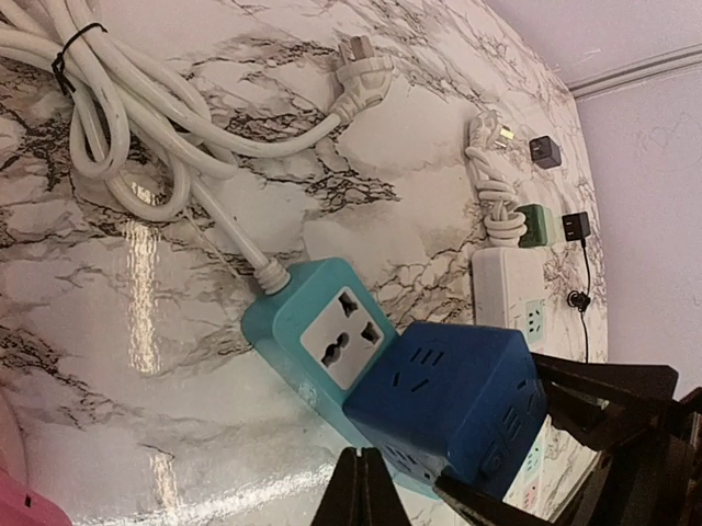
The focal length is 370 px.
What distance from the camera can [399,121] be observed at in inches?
9.58

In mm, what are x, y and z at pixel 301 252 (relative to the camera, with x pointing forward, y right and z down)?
(184, -28, -9)

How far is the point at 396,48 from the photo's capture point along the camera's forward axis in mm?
252

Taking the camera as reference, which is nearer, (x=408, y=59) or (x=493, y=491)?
(x=493, y=491)

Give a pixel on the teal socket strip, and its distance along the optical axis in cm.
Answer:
[313, 329], 14.7 cm

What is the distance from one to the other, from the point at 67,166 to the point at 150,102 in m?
0.045

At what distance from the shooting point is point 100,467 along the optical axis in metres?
0.110

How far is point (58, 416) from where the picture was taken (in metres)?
0.103

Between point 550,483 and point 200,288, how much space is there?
466 millimetres

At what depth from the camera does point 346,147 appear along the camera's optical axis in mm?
210

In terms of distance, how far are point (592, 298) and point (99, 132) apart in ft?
2.059

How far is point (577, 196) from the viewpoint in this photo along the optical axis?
0.504 meters

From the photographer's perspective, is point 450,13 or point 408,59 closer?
point 408,59

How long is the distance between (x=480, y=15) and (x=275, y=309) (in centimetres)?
44.9

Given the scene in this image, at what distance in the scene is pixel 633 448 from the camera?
0.126 m

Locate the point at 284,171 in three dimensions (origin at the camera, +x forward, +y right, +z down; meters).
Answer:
(0.181, -0.037, -0.050)

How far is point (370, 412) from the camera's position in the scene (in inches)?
5.45

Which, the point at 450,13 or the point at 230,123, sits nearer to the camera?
the point at 230,123
